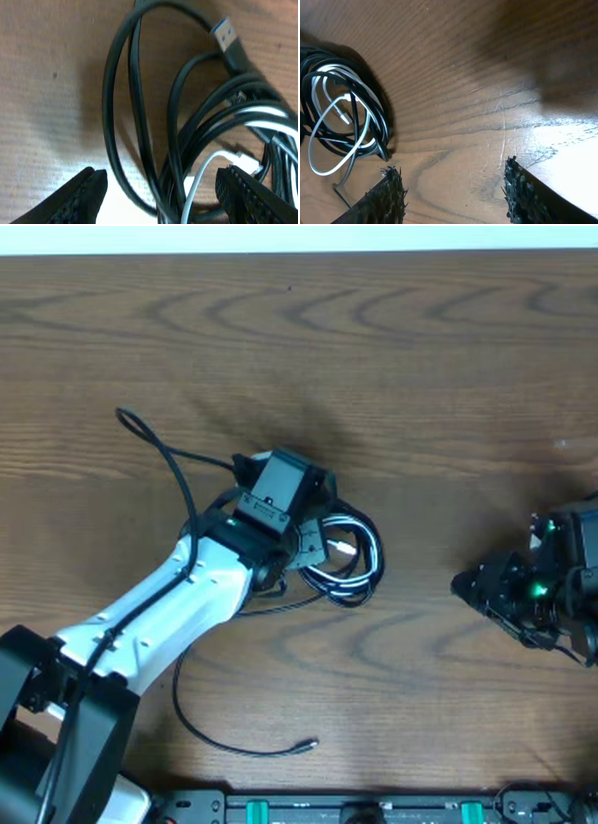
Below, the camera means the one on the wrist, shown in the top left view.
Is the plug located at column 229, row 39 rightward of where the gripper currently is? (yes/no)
Yes
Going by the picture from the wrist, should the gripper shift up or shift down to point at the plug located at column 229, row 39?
Up
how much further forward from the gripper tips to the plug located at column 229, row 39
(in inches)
2.4 inches
